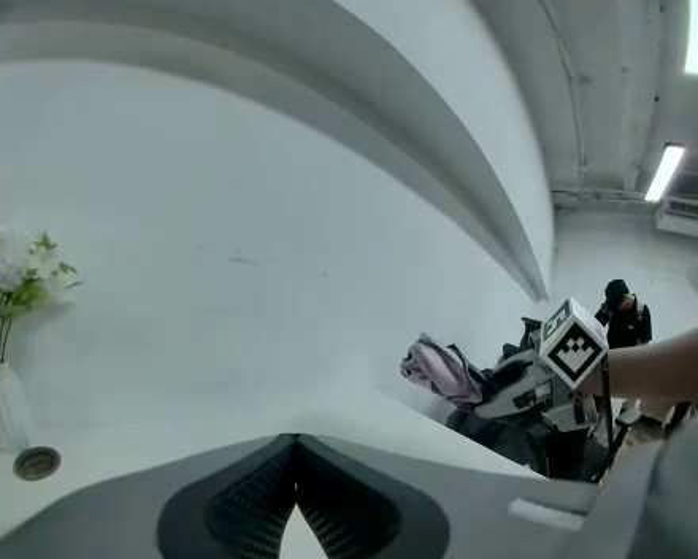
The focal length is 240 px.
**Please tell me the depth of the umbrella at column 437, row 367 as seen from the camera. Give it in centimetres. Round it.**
33 cm.

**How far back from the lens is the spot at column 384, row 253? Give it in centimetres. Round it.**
Close to 61 cm.

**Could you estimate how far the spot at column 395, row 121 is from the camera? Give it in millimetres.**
Looks like 605 mm.

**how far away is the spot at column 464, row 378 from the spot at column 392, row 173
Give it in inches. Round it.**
Estimated: 20 in.

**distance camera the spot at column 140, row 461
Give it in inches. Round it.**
The spot at column 140, row 461 sits about 7 in away.

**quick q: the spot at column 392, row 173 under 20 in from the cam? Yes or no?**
no

